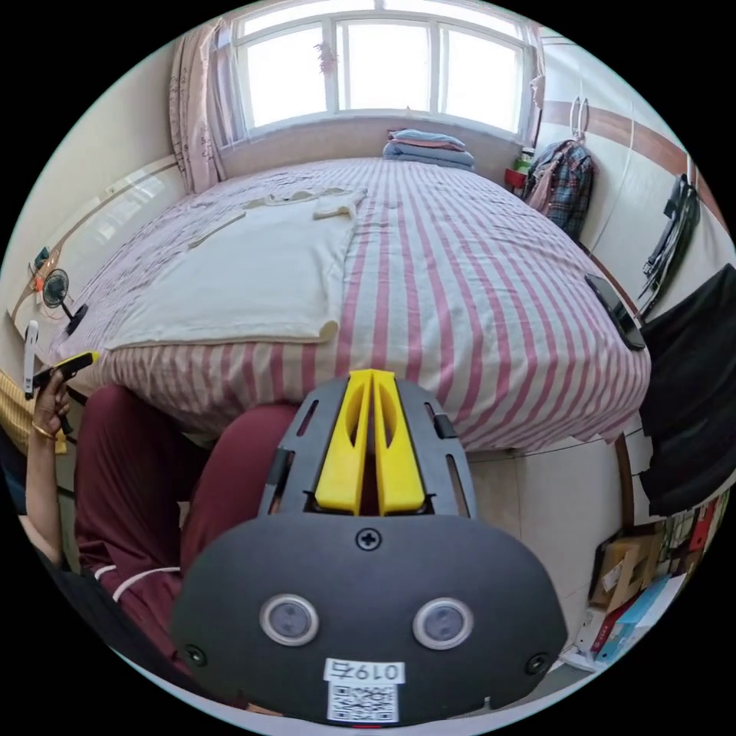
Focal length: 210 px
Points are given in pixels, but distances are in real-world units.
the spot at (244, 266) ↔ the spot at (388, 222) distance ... 37 cm
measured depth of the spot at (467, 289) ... 31 cm
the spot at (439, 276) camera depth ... 34 cm
